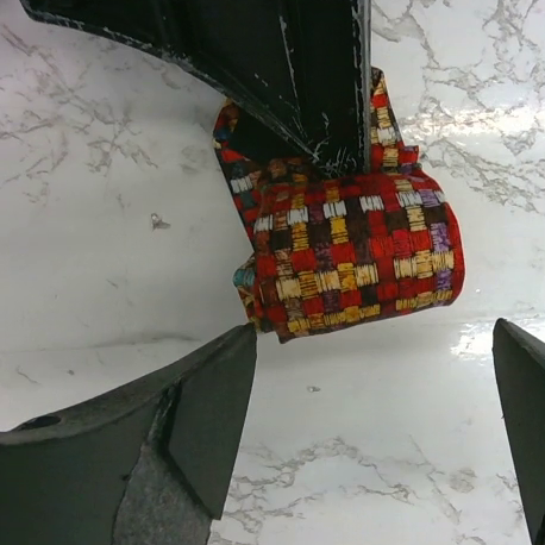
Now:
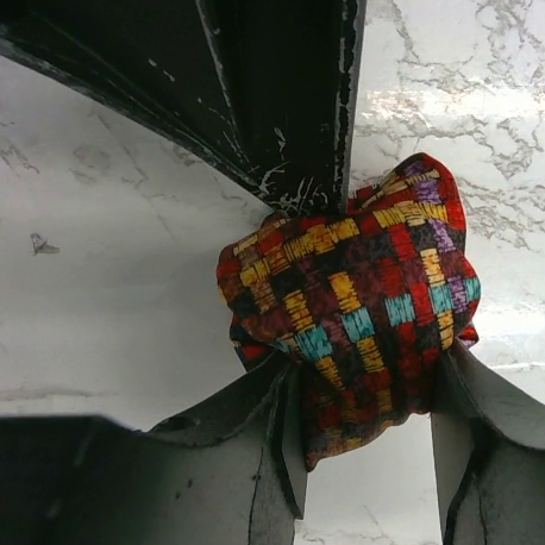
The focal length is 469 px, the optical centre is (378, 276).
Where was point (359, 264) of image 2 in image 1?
moved
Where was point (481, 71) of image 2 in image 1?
[489, 71]
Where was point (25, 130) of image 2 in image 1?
[149, 137]
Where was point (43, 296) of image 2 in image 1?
[158, 262]
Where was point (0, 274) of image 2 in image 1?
[128, 245]
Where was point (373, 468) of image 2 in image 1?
[415, 402]
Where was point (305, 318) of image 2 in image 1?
moved
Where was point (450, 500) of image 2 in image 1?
on the gripper
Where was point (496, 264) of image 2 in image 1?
[511, 226]
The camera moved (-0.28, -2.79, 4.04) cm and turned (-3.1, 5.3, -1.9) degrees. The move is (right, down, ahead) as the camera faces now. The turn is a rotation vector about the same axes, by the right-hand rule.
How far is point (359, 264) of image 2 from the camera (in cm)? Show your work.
Same point in image 1: it moved, so can't triangulate
Depth ≈ 11.3 cm
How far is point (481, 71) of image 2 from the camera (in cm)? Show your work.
Same point in image 1: (489, 71)
Lens distortion: small
With the camera's turn undone = (489, 71) rotated by (3.1, -5.3, 1.9) degrees = (453, 47)
Disparity in x = 453 − 481 = -28 px
Pixels from centre = 453 − 378 = 75 px
Depth = (focal length × move right − pixels from centre × move ahead) ÷ disparity = (469 × (-0.28) − 75 × 4.04) ÷ (-28) = (-131.32 − 303) ÷ (-28) = -434.32 ÷ (-28) = 15.5 cm
